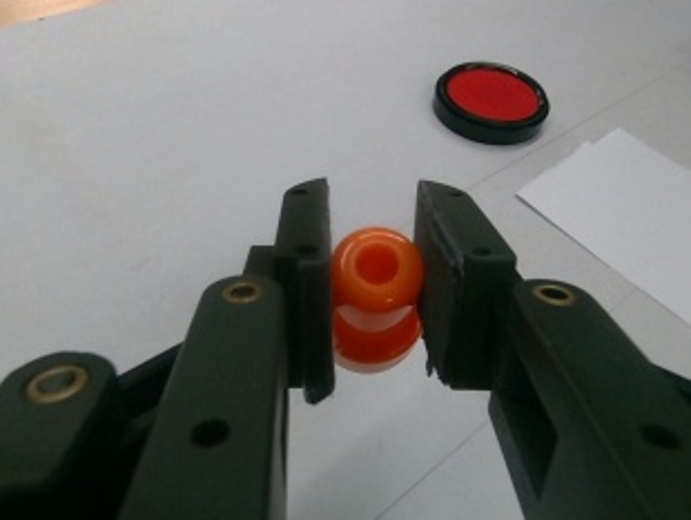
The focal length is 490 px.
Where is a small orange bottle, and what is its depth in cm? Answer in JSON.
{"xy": [375, 257], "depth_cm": 10.6}
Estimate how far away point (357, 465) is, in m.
0.167
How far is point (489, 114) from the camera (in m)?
0.279
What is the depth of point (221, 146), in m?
0.265
